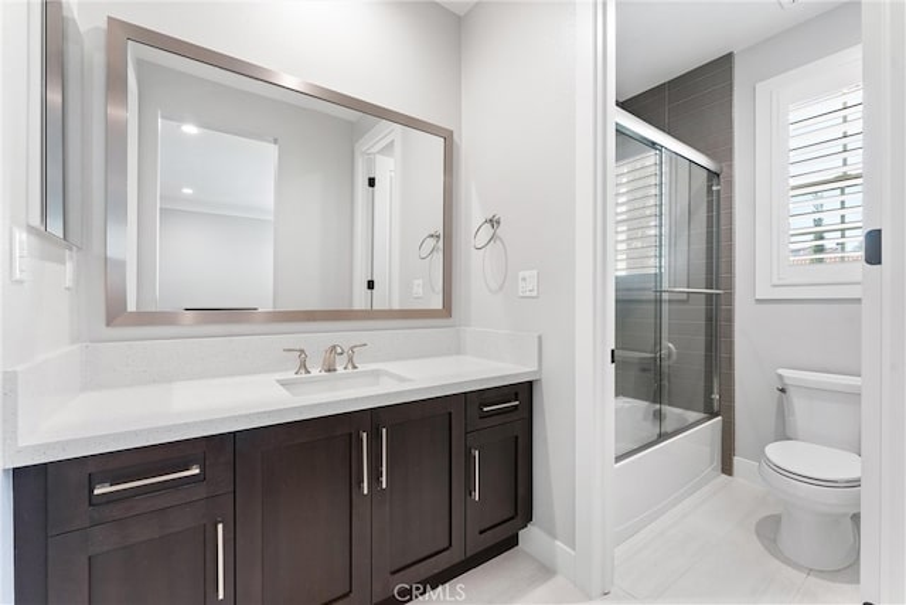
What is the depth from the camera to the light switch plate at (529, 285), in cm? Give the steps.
Opposite edges: (528, 270), (528, 298)
Physical span across the view ≈ 12.6 cm
Span in pixels = 298 − 270 = 28 px
Focal length ≈ 400 px
Depth = focal length × physical span ÷ span in pixels = 400 × 12.6 ÷ 28 = 180.0 cm
